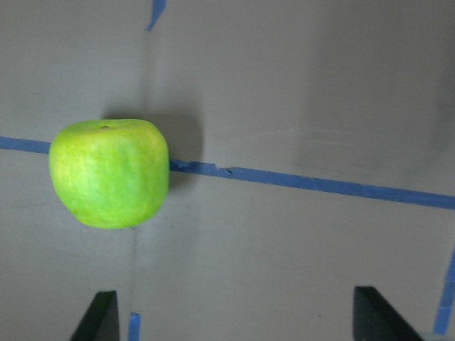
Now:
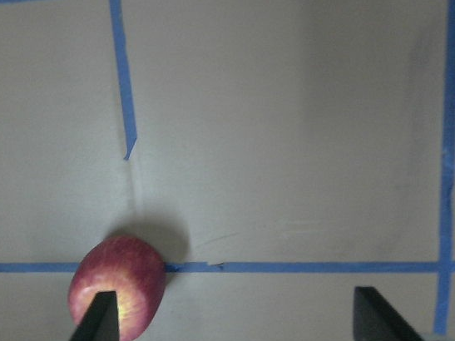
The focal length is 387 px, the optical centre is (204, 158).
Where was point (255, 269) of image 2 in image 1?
[268, 179]
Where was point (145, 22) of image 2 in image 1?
out of view
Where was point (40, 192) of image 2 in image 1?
[40, 54]
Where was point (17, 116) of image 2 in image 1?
out of view
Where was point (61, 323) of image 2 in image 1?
[35, 214]
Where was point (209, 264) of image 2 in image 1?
[217, 166]
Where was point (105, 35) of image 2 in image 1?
out of view
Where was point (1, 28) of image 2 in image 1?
out of view
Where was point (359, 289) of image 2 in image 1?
on the gripper
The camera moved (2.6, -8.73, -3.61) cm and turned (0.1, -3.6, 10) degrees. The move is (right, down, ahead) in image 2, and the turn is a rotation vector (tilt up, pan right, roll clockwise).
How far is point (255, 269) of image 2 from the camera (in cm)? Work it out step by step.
Match in image 1: (268, 179)
Lens distortion: small
Corrected for the turn = (268, 179) rotated by (-0.1, 3.6, -10) degrees = (296, 166)
Shift in y = 166 - 269 = -103 px
Pixels from centre = 166 - 158 = 8 px
Depth = (focal length × move down - pixels from centre × move ahead) / shift = (387 × (-8.73) - 8 × (-3.61)) / (-103) = (-3378.51 - (-28.88)) / (-103) = -3349.63 / (-103) = 32.5 cm
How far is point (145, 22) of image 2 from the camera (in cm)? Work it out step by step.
Match in image 1: out of view, so can't triangulate
Depth ≈ 29.3 cm
